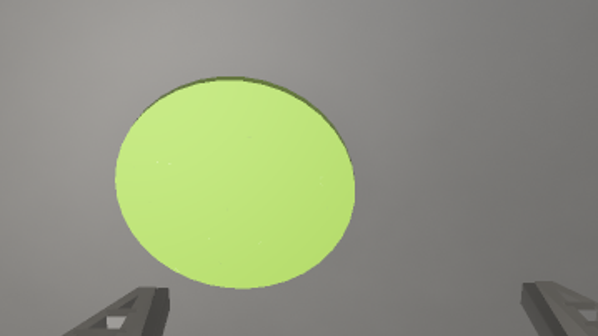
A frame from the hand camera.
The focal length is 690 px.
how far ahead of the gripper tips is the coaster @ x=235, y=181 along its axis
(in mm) Roughly 124 mm ahead of the tips.
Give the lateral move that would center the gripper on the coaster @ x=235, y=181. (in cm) 3.0 cm left, approximately.
